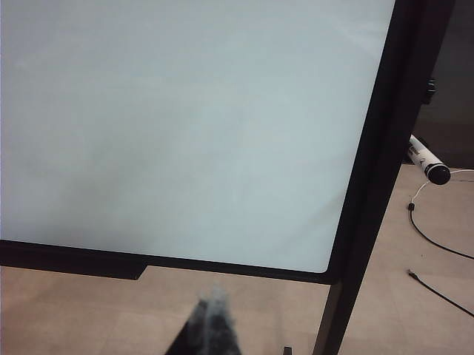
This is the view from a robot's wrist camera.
Is the pen left or right of the gripper, and by how much, in centimeters? No need to be exact.
right 15
Question for the scene: gripper goes 8.7 cm ahead in its facing direction — is the pen still beyond it?
yes
